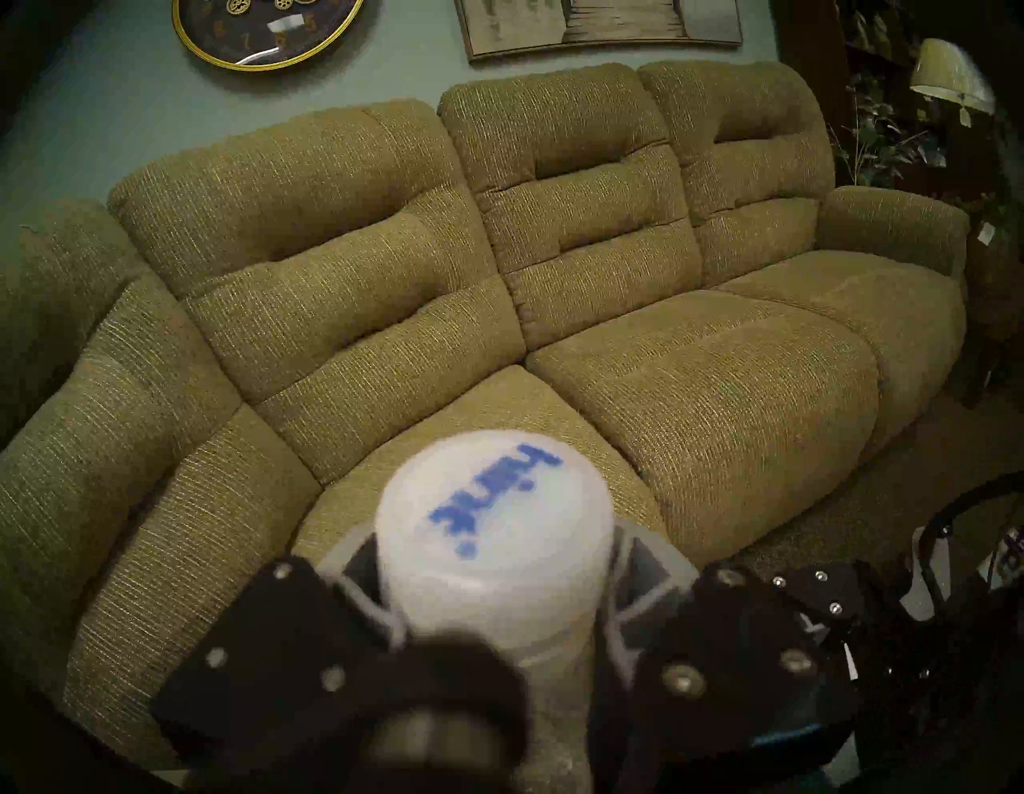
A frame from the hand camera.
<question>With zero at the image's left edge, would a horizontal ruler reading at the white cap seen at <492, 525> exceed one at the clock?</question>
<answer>yes</answer>
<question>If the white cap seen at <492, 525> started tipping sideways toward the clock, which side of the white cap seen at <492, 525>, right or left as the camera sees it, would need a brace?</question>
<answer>left</answer>
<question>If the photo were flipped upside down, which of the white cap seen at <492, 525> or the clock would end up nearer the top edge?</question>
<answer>the white cap</answer>
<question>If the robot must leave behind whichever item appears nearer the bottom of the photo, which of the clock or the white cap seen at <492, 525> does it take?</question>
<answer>the clock</answer>
